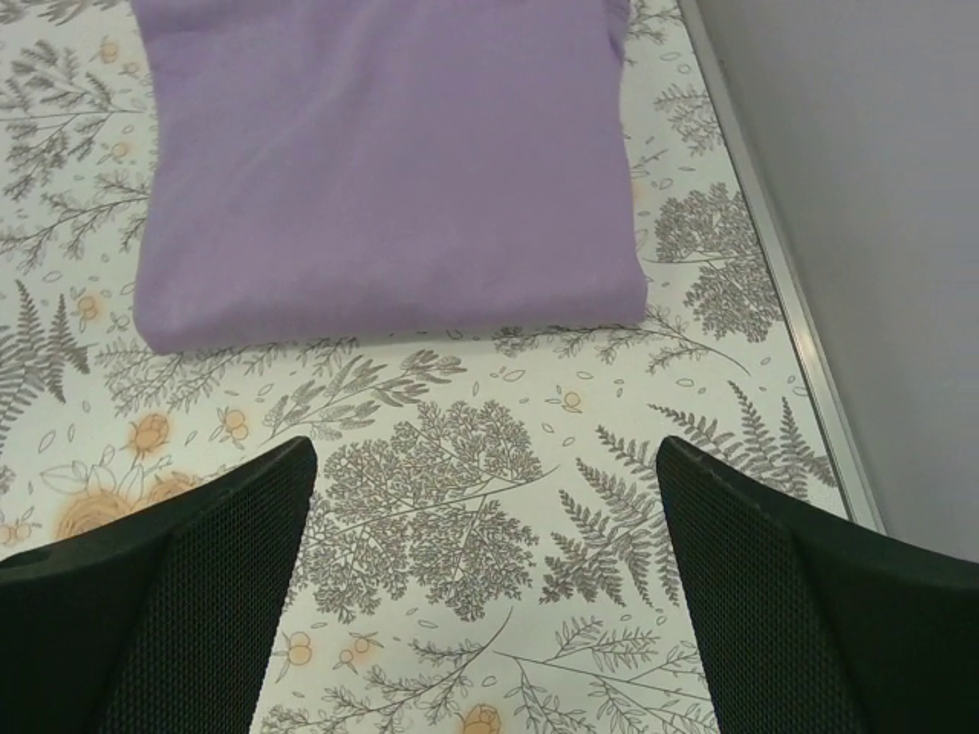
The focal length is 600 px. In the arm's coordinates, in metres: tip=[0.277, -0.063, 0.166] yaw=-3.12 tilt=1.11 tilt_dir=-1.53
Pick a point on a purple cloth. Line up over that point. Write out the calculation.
Purple cloth: at (383, 167)
Going straight down, the gripper lands at: (499, 484)
Error right in the picture ≈ -0.058 m
Error up in the picture ≈ 0.157 m
Picture right, in the arm's axes = (cos(yaw), sin(yaw)) = (cos(-3.12), sin(-3.12)) = (-1.000, -0.022)
Picture up, in the arm's axes = (-sin(yaw), cos(yaw)) = (0.022, -1.000)
Move = error right × picture right + error up × picture up = -0.058 × (-1.000, -0.022) + 0.157 × (0.022, -1.000) = (0.061, -0.156) m
Target = tip + move = (0.277, -0.063) + (0.061, -0.156) = (0.338, -0.219) m
Length of the move = √(0.061² + (-0.156)²) = 0.168 m
Lined up before moving (within 0.02 m)? 0.168 ≥ 0.02, so no
